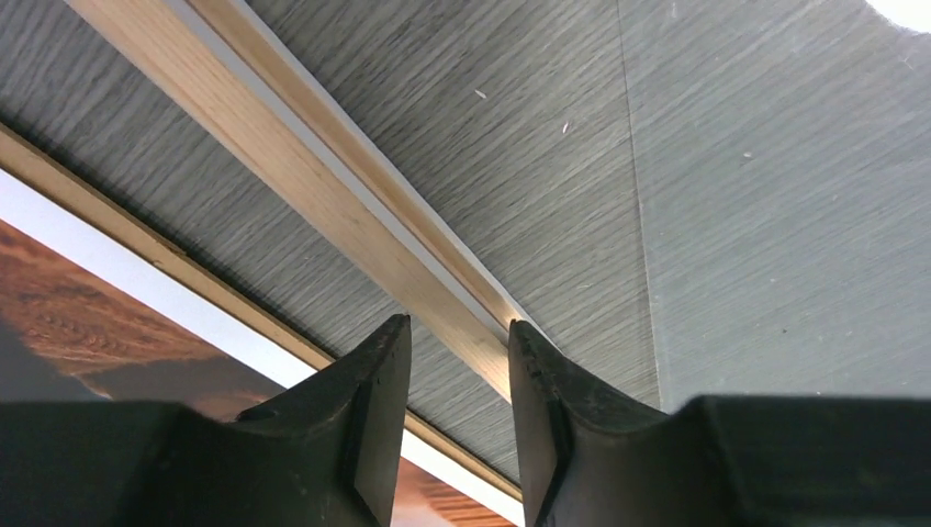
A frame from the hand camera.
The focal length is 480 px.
fingertip distance (the tan strip at pixel (27, 164)): 4.9 in.
